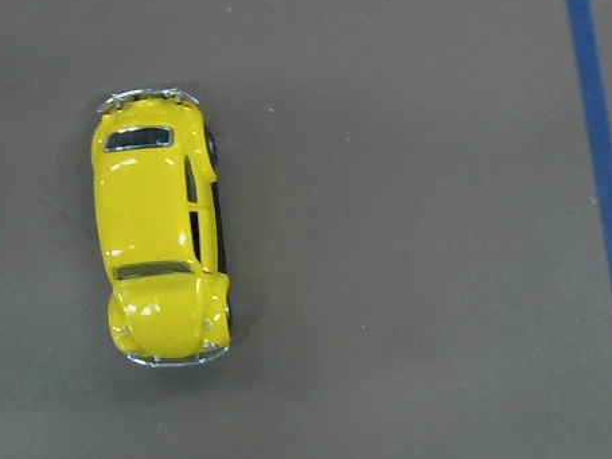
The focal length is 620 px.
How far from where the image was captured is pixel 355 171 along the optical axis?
0.27 meters

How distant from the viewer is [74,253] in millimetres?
273

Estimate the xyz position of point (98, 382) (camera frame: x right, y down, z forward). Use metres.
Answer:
(-0.089, 0.066, 0.272)

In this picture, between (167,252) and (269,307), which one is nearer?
(167,252)

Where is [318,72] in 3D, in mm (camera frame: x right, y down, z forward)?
(5, -66, 266)

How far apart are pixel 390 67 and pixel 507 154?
0.203 feet

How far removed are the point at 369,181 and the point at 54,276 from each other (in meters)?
0.14

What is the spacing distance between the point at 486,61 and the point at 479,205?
0.200ft

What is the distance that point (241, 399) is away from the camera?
268 millimetres

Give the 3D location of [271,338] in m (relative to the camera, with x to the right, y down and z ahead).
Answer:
(-0.015, 0.047, 0.268)

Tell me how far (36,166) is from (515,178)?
204 millimetres

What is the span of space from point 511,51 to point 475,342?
125 mm

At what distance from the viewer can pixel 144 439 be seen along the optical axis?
271mm

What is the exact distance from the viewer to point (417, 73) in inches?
10.38

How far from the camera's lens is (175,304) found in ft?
0.78

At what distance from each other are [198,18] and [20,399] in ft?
0.59

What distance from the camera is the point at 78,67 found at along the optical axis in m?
0.27

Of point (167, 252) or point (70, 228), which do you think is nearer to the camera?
point (167, 252)

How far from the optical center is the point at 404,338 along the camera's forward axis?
0.26m

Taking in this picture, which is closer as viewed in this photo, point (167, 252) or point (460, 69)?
point (167, 252)

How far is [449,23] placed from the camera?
0.26m
